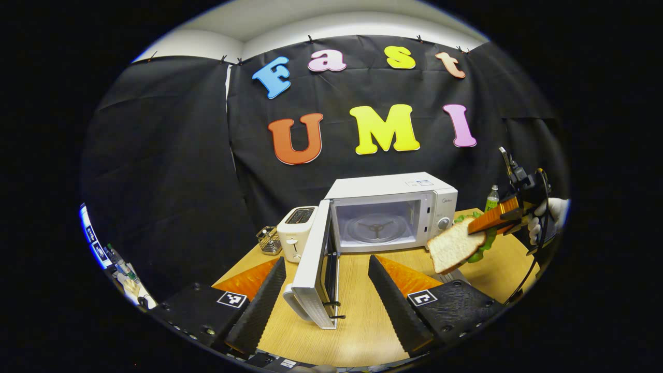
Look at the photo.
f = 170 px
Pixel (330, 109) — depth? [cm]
81.6 centimeters
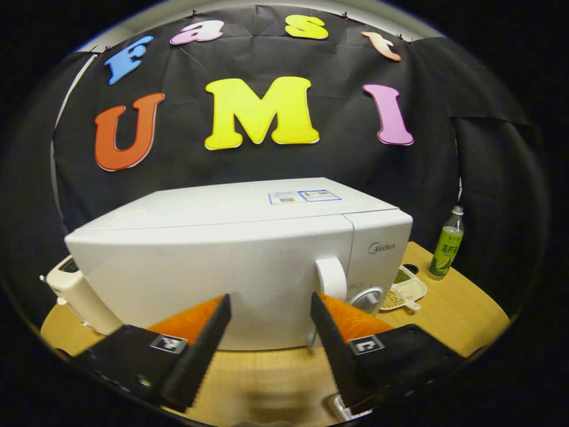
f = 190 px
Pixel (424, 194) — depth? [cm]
63.3 centimeters
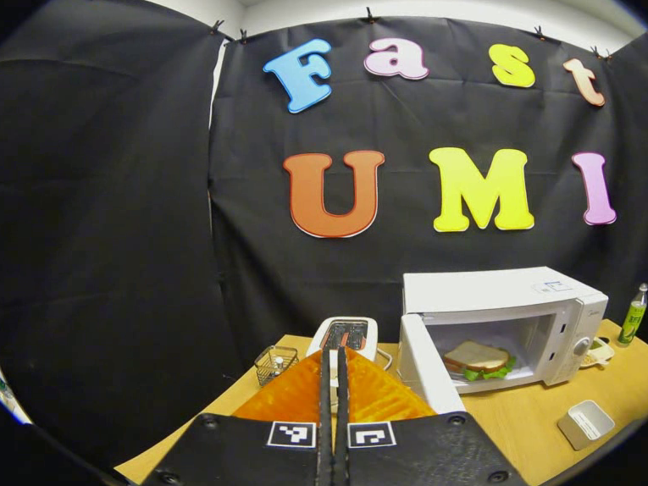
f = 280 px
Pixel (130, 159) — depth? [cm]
57.7 centimeters
